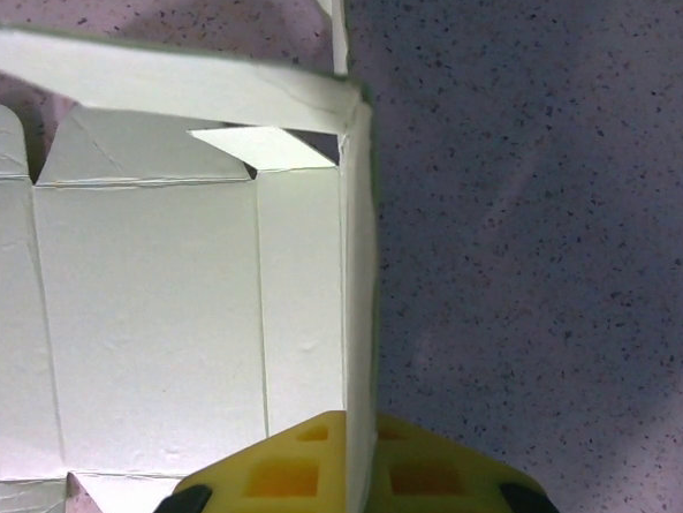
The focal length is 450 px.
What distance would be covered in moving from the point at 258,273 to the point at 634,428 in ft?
0.696

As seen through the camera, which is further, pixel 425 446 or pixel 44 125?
pixel 44 125

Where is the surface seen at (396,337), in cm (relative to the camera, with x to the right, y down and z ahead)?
(2.8, 4.0, 22.4)

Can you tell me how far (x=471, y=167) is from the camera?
218 mm

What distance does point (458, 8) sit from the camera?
0.696ft

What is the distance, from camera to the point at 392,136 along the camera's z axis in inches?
8.49

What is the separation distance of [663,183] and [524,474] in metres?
0.220

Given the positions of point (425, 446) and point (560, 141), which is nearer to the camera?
point (425, 446)

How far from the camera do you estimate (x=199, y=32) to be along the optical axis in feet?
0.683

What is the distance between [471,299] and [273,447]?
6.65 inches

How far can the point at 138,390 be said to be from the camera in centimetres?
21.0

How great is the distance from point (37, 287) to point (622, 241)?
284 millimetres

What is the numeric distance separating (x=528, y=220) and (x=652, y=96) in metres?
0.086

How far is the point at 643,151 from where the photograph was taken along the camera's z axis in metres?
0.221

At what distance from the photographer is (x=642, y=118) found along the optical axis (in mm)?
220

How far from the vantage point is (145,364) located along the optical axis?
0.683 ft

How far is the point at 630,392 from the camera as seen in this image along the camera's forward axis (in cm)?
23.1

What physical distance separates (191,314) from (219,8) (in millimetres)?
140

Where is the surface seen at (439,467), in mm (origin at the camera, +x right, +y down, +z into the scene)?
(15, 33, 69)

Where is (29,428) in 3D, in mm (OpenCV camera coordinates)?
(-150, 83, 215)
